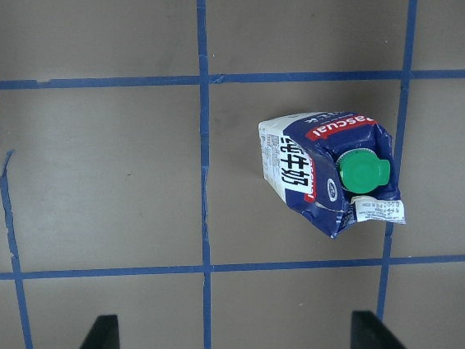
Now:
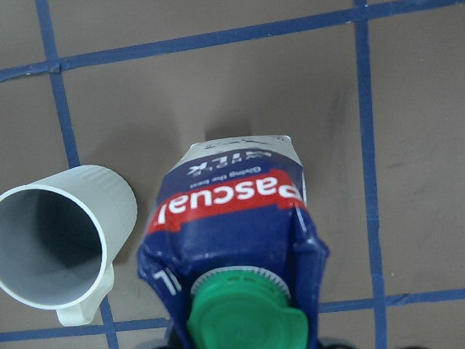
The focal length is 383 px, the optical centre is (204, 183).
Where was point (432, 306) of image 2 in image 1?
[242, 86]
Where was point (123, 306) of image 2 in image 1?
[2, 67]
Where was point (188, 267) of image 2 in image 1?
moved
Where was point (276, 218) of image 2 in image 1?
moved
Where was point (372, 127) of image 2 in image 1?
out of view
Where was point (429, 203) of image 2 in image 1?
out of view
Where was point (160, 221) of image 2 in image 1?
moved
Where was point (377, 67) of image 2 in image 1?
out of view
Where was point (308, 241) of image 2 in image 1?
moved
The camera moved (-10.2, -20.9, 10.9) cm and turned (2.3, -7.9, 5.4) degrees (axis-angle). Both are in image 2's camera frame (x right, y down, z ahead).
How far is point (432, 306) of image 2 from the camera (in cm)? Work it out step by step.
Match in image 1: (242, 86)
Lens distortion: small
With the camera's turn undone = (242, 86) rotated by (-2.3, 7.9, -5.4) degrees = (287, 95)
Disparity in y = 95 − 306 = -211 px
Pixels from centre = 95 − 183 = -88 px
Depth = (focal length × move down − pixels from centre × move ahead) / disparity = (383 × (-20.9) − (-88) × 10.9) / (-211) = (-8004.7 − (-959.2)) / (-211) = -7045.5 / (-211) = 33.4 cm
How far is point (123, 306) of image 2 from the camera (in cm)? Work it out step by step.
Match in image 1: (2, 67)
Lens distortion: small
With the camera's turn undone = (2, 67) rotated by (-2.3, 7.9, -5.4) degrees = (58, 106)
Disparity in y = 106 − 306 = -200 px
Pixels from centre = 106 − 183 = -77 px
Depth = (focal length × move down − pixels from centre × move ahead) / disparity = (383 × (-20.9) − (-77) × 10.9) / (-200) = (-8004.7 − (-839.3)) / (-200) = -7165.4 / (-200) = 35.8 cm
